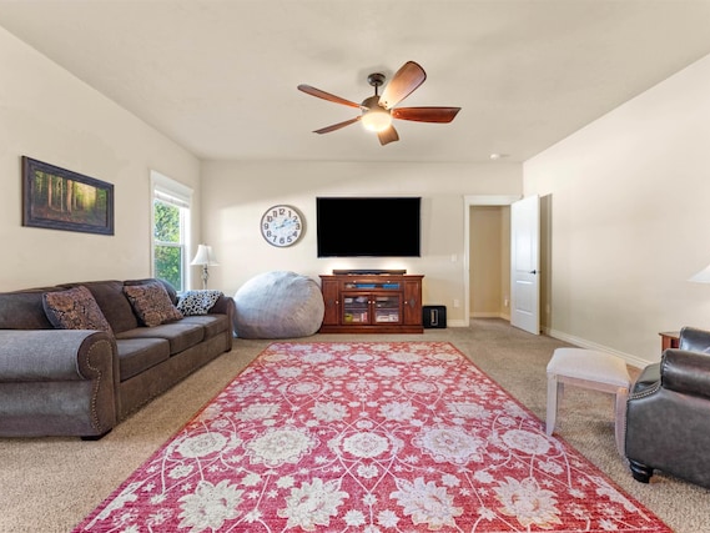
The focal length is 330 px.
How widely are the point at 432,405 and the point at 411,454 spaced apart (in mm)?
646

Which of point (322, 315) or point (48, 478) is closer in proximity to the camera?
point (48, 478)

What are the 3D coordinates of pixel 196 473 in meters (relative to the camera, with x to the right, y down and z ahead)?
(-0.76, 1.00, 1.62)

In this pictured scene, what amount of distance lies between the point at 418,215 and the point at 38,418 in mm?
4479

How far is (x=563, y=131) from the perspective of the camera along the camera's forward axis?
388 centimetres

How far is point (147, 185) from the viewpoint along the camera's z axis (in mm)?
3886

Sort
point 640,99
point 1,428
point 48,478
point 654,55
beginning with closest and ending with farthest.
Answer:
1. point 48,478
2. point 1,428
3. point 654,55
4. point 640,99

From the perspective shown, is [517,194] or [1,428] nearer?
[1,428]

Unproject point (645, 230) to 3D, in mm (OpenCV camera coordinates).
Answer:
(2727, -337, 2991)

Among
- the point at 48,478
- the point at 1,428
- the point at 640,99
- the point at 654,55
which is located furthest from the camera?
the point at 640,99

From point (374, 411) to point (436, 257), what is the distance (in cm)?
332

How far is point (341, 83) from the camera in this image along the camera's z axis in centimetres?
284

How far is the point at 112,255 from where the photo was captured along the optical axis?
337 cm

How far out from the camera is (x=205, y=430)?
6.67 ft

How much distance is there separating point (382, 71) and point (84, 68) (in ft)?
7.88

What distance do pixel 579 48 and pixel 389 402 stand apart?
291cm

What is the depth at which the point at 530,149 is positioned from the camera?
449 cm

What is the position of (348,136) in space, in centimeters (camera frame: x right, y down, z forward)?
(-7, -160, 408)

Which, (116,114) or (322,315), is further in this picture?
(322,315)

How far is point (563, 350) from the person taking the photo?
2.04 metres

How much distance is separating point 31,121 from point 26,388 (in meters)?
1.96

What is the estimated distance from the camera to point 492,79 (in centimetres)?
277

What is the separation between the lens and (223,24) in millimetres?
2193
